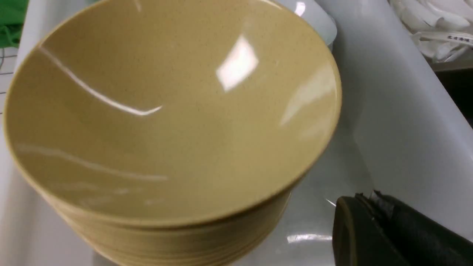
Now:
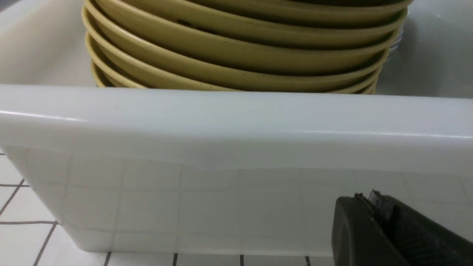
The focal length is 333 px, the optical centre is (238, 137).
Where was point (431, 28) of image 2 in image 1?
[355, 49]
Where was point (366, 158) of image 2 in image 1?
out of view
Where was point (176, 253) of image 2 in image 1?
out of view
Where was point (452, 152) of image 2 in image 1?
out of view
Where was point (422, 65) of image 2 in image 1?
[349, 80]
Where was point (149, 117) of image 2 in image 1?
out of view
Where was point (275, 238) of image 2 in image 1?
out of view
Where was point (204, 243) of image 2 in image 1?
out of view
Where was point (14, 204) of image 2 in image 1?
out of view
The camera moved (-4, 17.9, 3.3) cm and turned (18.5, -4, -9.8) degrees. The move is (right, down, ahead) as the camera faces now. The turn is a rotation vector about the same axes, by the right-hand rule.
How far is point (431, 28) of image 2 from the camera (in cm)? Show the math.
Match in image 1: (355, 49)
Lens distortion: small
With the camera's turn undone = (355, 49) rotated by (-18.5, 4, 9.8) degrees = (383, 180)
Shift in y = 180 - 28 = 152 px
Pixels from centre = 180 - 137 = 43 px
Depth = (focal length · move down - pixels from centre · move ahead) / shift = (333 · 17.9 - 43 · 3.3) / 152 = (5960.7 - 141.9) / 152 = 5818.8 / 152 = 38.3 cm
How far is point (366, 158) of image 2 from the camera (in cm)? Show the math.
Match in image 1: out of view, so can't triangulate
Estimated depth ≈ 12.8 cm
